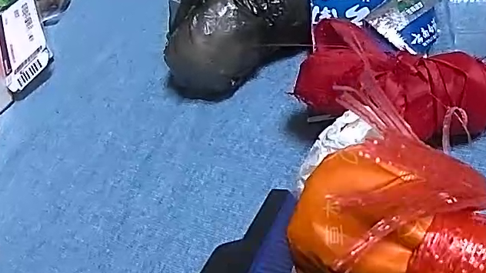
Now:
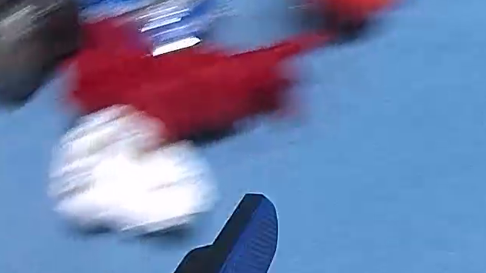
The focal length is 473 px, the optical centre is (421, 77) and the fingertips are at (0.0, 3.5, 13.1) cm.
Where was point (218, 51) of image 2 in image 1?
[472, 58]
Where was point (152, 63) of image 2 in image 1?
[403, 65]
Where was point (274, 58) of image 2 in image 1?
out of view
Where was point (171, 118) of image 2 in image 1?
[419, 120]
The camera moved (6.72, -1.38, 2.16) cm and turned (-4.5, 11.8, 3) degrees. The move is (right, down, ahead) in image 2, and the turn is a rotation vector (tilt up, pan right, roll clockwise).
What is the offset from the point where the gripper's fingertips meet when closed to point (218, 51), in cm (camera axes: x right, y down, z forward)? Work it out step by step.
Same point in image 1: (472, 58)
Lens distortion: too large to triangulate
Estimated depth ≈ 19.8 cm
Right of the camera ≈ -9.1 cm
Down from the camera ≈ -1.2 cm
Offset = (right, down, depth) − fingertips = (-9.1, -1.2, 19.8) − (0.0, 3.5, 13.1) = (-9.1, -4.7, 6.7) cm
Would the fingertips close on that exact spot? no
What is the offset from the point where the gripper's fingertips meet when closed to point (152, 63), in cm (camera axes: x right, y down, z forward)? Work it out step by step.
Same point in image 1: (403, 65)
Lens distortion: too large to triangulate
Estimated depth ≈ 18.3 cm
Right of the camera ≈ -11.7 cm
Down from the camera ≈ -0.6 cm
Offset = (right, down, depth) − fingertips = (-11.7, -0.6, 18.3) − (0.0, 3.5, 13.1) = (-11.7, -4.1, 5.2) cm
Would the fingertips close on that exact spot? no
